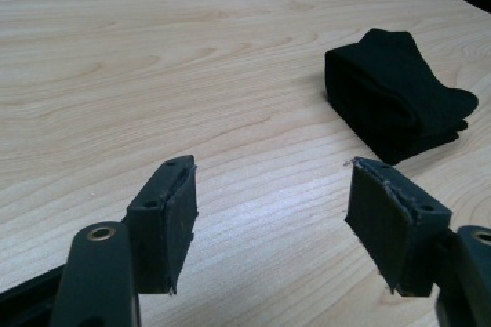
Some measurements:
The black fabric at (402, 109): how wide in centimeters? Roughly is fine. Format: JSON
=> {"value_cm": 10}
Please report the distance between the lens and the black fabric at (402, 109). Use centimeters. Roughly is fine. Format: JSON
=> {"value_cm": 18}
